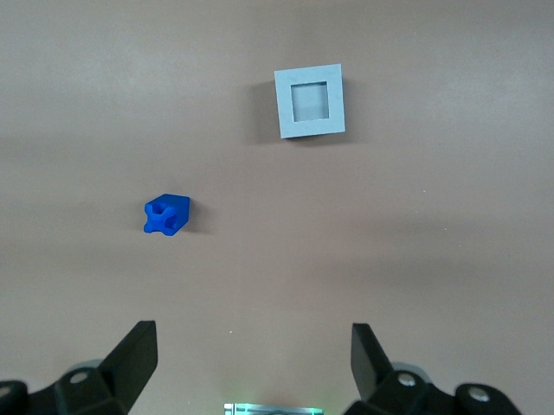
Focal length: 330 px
The depth of point x=310, y=192 is 56.6 cm.
The depth of point x=125, y=105 is 53.4 cm.
As far as I can tell, point x=214, y=22 is 50.7 cm from the camera.
The image puts point x=281, y=102 at a depth of 45.8 cm.
Measured point to point, point x=310, y=192 and point x=139, y=101 are 31.4 cm apart.
